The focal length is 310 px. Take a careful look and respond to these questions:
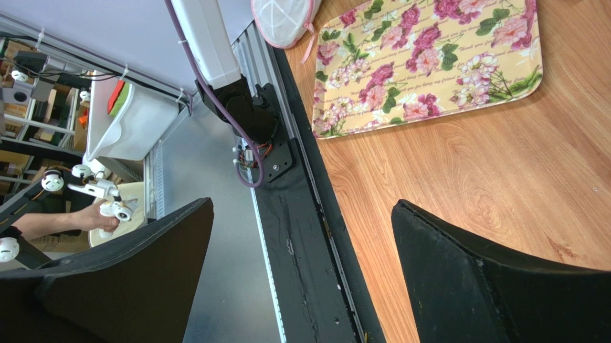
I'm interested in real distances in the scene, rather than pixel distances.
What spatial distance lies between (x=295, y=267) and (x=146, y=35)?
61.1cm

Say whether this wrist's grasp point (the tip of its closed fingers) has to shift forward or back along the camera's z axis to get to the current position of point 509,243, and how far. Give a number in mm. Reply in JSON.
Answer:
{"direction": "forward", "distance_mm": 150}

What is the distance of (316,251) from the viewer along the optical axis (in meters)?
0.452

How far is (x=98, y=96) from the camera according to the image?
99.4cm

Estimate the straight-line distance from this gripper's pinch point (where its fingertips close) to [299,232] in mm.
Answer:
340

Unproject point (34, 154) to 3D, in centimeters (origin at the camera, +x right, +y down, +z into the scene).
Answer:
(-333.8, -20.4, 380.7)

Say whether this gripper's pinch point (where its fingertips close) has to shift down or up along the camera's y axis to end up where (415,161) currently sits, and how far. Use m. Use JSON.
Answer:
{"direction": "up", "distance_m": 0.028}

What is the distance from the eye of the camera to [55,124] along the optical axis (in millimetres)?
3765

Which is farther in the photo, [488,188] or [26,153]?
[26,153]

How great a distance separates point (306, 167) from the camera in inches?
20.07

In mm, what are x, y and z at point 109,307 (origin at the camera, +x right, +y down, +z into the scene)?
(-45, 32, 72)

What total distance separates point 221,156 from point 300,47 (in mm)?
287

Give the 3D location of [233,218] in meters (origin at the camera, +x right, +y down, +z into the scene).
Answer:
(-0.134, 0.094, 0.604)

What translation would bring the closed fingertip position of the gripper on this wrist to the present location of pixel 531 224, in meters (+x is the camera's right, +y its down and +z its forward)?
(0.221, 0.035, 0.142)

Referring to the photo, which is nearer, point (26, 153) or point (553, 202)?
point (553, 202)

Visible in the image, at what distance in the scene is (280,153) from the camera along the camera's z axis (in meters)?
0.537

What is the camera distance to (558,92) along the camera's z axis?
29.9cm

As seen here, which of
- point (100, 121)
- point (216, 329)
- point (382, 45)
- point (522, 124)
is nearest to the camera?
point (522, 124)

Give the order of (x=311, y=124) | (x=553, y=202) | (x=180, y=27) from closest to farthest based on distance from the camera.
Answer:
1. (x=553, y=202)
2. (x=180, y=27)
3. (x=311, y=124)

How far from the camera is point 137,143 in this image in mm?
903

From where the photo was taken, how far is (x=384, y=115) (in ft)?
1.390

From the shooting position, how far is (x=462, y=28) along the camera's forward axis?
37.4cm

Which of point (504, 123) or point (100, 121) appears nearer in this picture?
point (504, 123)

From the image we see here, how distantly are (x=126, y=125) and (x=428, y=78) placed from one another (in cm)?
77.3

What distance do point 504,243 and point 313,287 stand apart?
9.82 inches

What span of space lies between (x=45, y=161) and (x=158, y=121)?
4.154m

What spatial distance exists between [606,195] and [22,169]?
5342 mm
